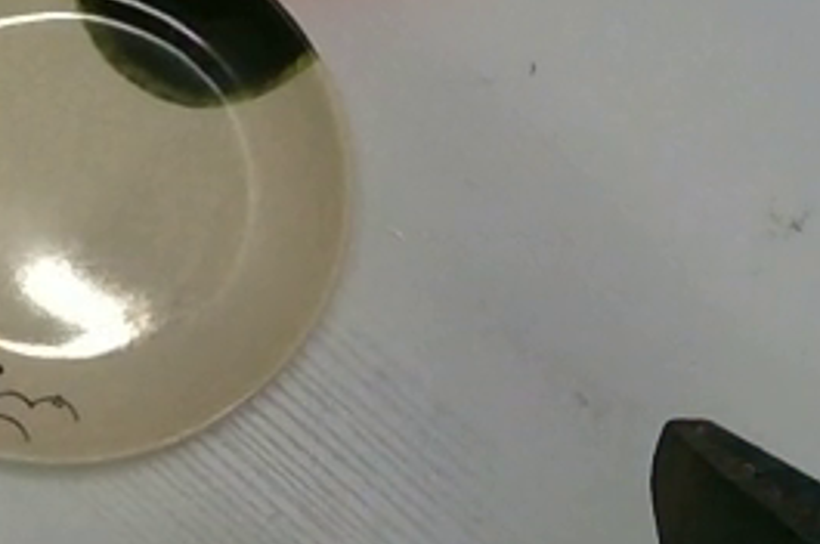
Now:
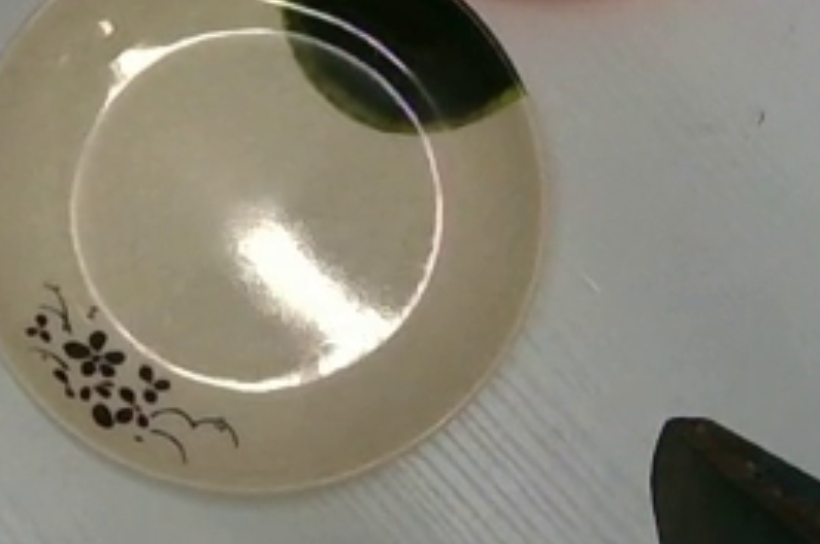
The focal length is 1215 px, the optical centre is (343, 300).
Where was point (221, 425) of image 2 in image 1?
[58, 402]
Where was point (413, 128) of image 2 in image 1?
[216, 99]
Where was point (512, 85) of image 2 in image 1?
[304, 52]
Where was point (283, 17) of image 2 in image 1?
[77, 0]
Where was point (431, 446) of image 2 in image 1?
[264, 399]
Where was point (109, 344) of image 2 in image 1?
out of view
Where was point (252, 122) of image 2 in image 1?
[57, 106]
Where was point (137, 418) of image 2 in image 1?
out of view
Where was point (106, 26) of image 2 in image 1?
out of view
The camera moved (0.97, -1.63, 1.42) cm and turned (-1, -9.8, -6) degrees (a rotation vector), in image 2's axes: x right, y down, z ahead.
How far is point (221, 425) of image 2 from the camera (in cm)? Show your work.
In image 1: (58, 402)
Lens distortion: small
With the camera's turn undone = (58, 402) rotated by (1, 9.8, 6) degrees = (263, 360)
Disparity in y = 360 - 425 = -65 px
Pixels from centre = 360 - 300 = 60 px
Depth = (focal length * move down - pixels from centre * move ahead) / disparity = (1215 * (-1.63) - 60 * 1.42) / (-65) = (-1980.45 - 85.2) / (-65) = -2065.65 / (-65) = 31.8 cm
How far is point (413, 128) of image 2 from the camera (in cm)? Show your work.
In image 1: (216, 99)
Lens distortion: small
With the camera's turn undone = (216, 99) rotated by (1, 9.8, 6) degrees = (447, 76)
Disparity in y = 76 - 128 = -52 px
Pixels from centre = 76 - 300 = -224 px
Depth = (focal length * move down - pixels from centre * move ahead) / disparity = (1215 * (-1.63) - (-224) * 1.42) / (-52) = (-1980.45 - (-318.08)) / (-52) = -1662.37 / (-52) = 32.0 cm
